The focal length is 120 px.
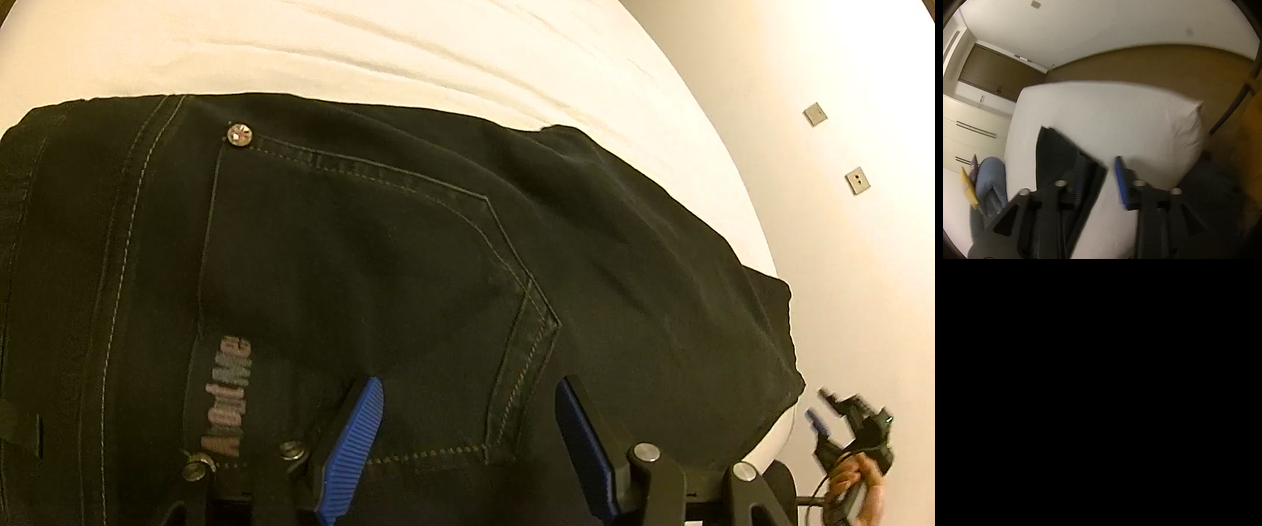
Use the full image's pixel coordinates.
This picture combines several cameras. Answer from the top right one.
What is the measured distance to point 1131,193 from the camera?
7.8 centimetres

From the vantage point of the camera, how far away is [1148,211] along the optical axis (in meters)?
0.06

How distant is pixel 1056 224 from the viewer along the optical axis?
46 millimetres

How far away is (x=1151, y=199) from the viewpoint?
0.07 metres

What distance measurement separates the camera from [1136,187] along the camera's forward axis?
0.268ft

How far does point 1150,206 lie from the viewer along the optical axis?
0.06 m

